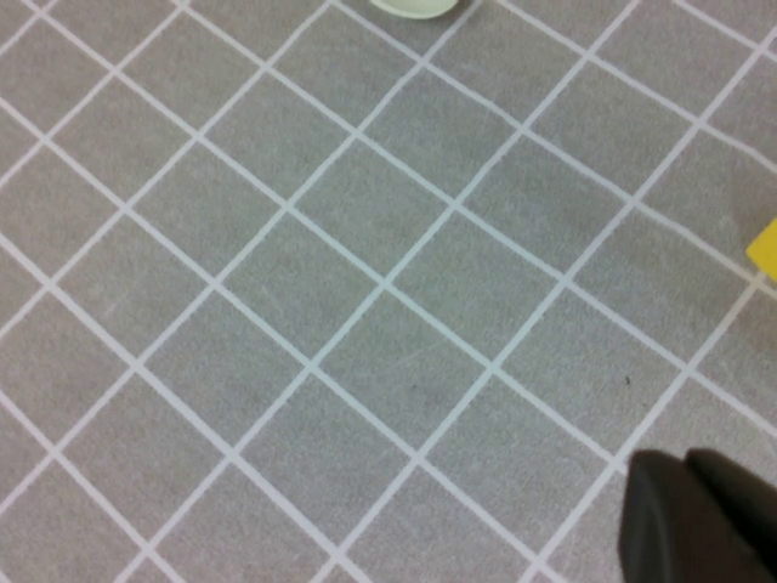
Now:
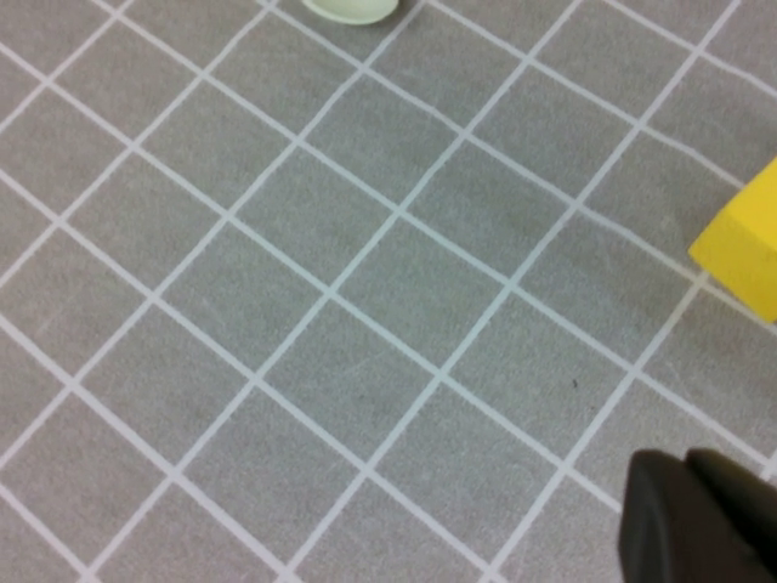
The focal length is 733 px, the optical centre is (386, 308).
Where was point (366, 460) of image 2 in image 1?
[417, 449]
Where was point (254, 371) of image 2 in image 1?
[310, 358]
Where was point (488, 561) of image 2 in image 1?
[536, 552]
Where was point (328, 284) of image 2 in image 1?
[383, 276]
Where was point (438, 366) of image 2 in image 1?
[490, 358]
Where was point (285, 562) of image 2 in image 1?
[337, 544]
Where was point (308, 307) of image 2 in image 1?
[364, 298]
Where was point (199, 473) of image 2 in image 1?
[256, 454]
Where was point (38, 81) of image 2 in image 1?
[106, 71]
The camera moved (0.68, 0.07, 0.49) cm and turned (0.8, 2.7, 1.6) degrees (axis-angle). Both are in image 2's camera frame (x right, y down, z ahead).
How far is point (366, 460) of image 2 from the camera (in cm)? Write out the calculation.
Match in image 1: (417, 449)
Lens distortion: small
With the camera's turn undone = (417, 449) rotated by (-0.8, -2.7, -1.6) degrees = (387, 459)
Shift in x = 387 - 366 = 21 px
Pixels from centre = 387 - 386 = 1 px
Depth = (focal length * move right - pixels from centre * move ahead) / shift = (733 * 0.68 - 1 * 0.49) / 21 = (498.44 - 0.49) / 21 = 497.95 / 21 = 23.7 cm
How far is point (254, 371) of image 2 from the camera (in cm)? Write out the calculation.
Match in image 1: (310, 358)
Lens distortion: small
With the camera's turn undone = (310, 358) rotated by (-0.8, -2.7, -1.6) degrees = (276, 371)
Shift in x = 276 - 254 = 22 px
Pixels from centre = 276 - 386 = -110 px
Depth = (focal length * move right - pixels from centre * move ahead) / shift = (733 * 0.68 - (-110) * 0.49) / 22 = (498.44 - (-53.9)) / 22 = 552.34 / 22 = 25.1 cm
